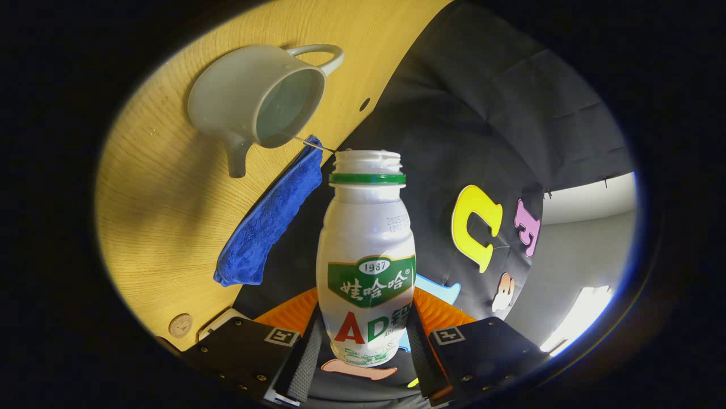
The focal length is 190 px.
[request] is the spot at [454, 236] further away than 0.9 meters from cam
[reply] No.
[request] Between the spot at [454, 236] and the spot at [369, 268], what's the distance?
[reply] 53.8 centimeters.
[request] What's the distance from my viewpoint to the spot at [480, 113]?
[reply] 55.2 centimeters.
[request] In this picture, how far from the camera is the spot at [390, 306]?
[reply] 8.2 centimeters.
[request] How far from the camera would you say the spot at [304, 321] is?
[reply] 8.1 centimeters.
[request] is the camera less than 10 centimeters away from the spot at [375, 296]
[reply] Yes.
